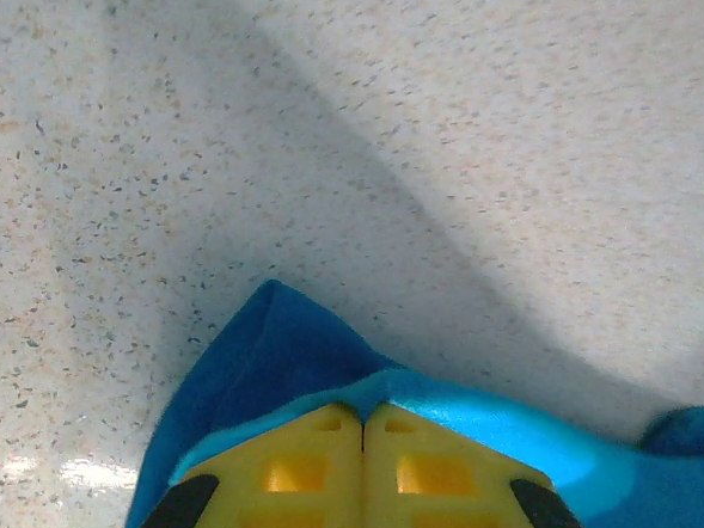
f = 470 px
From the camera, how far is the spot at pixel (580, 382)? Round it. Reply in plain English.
The spot at pixel (580, 382) has a depth from the camera of 35 cm.
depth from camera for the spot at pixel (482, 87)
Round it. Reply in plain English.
Measured from the camera, the spot at pixel (482, 87) is 26 cm away.
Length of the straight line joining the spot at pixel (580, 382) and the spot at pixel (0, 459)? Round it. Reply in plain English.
Measured in 3D, the distance from the spot at pixel (580, 382) to the spot at pixel (0, 459) is 35 cm.
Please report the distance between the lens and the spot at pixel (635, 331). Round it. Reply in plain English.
Seen from the camera, the spot at pixel (635, 331) lies at a depth of 37 cm.
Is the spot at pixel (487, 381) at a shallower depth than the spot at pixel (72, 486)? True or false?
False.
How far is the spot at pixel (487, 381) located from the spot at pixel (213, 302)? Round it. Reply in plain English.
The Euclidean distance from the spot at pixel (487, 381) to the spot at pixel (213, 302) measures 19 cm.
